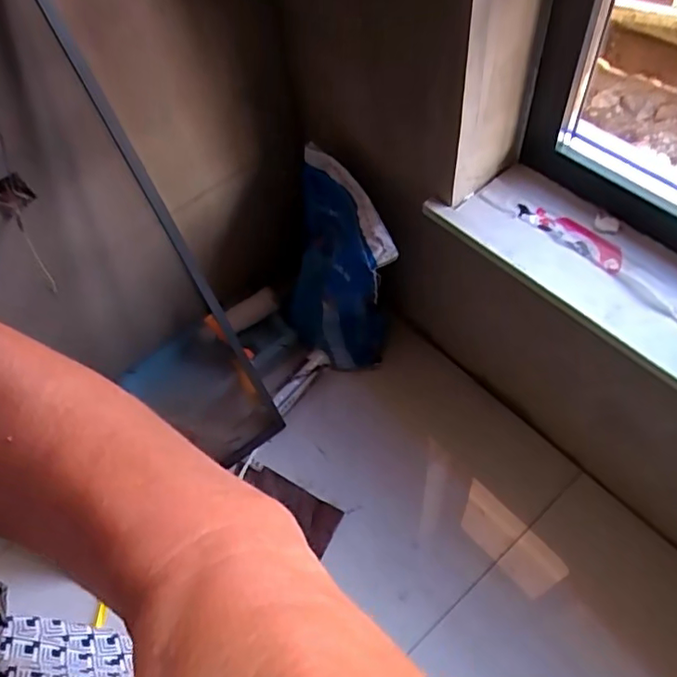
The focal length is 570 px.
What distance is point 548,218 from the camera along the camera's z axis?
1.07m

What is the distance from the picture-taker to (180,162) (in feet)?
4.16

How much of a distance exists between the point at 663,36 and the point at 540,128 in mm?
1214

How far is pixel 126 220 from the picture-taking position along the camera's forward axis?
3.566 feet

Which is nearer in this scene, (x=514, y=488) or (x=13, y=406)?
(x=13, y=406)

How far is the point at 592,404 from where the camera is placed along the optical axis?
1200 mm

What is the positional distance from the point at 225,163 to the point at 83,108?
1.197 feet

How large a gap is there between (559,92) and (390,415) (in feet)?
2.88

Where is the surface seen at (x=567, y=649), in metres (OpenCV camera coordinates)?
(0.587, 0.796, 1.468)

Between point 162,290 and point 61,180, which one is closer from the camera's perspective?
point 61,180

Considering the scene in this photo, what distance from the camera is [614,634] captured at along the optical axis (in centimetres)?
139.5

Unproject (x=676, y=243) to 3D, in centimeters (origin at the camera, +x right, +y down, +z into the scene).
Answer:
(59.3, -16.6, 100.7)

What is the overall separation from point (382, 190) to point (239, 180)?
0.32 metres

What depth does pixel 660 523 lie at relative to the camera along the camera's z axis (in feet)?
4.00

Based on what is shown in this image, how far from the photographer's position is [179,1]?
92.8 cm

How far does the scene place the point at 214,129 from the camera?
1.20 meters

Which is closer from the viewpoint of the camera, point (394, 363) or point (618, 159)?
point (618, 159)

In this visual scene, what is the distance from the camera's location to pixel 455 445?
156.5 centimetres

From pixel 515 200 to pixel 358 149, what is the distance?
342 millimetres

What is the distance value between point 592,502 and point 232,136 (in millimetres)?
1164

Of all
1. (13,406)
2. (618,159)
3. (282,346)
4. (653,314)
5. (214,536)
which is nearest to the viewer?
(214,536)

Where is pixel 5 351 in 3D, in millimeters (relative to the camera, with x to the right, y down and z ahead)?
(-140, 5, 241)

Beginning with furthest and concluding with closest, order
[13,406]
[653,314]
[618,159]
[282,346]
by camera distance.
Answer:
1. [282,346]
2. [618,159]
3. [653,314]
4. [13,406]
